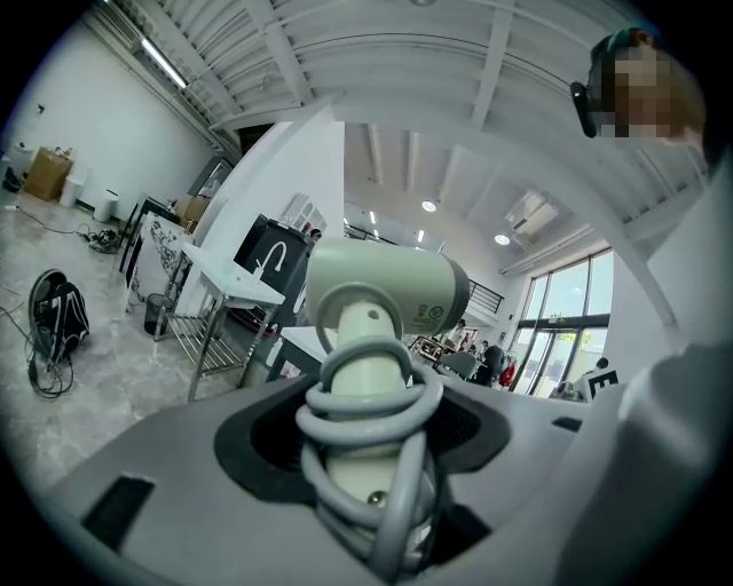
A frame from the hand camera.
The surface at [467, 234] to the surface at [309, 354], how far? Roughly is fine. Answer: 25 feet
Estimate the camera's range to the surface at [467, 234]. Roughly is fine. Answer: 21 feet
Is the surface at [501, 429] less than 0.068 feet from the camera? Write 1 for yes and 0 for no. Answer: 0
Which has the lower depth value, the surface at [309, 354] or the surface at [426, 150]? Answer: the surface at [309, 354]
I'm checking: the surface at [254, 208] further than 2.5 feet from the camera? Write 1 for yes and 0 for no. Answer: 1
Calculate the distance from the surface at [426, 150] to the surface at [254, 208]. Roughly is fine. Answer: 20 feet
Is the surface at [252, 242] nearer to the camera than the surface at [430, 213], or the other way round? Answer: the surface at [252, 242]
